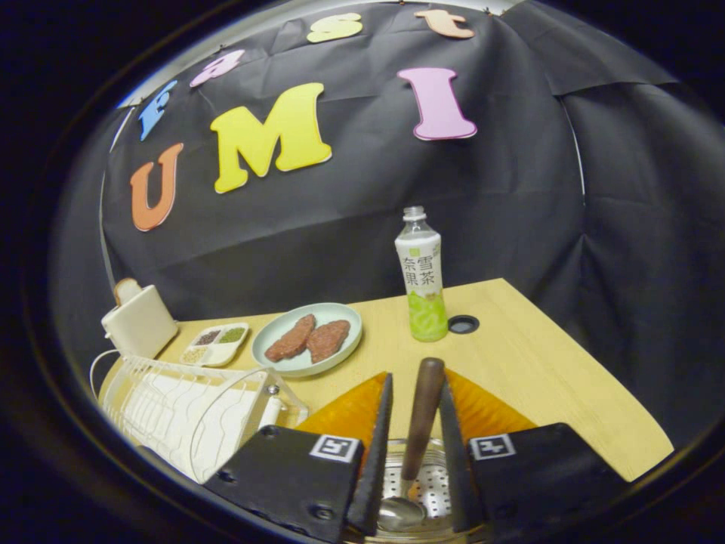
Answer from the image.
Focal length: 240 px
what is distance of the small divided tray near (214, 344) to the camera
The camera is 42.8 centimeters from the small divided tray near (214, 344).
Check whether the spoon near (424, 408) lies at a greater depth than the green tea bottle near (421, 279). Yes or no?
No
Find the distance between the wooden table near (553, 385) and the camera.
Approximately 18.7 centimeters.
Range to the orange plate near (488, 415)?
Depth: 7.5 centimeters.
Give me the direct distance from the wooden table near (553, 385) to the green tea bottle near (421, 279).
They're about 23.4 centimeters apart.
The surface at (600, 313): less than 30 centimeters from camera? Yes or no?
No
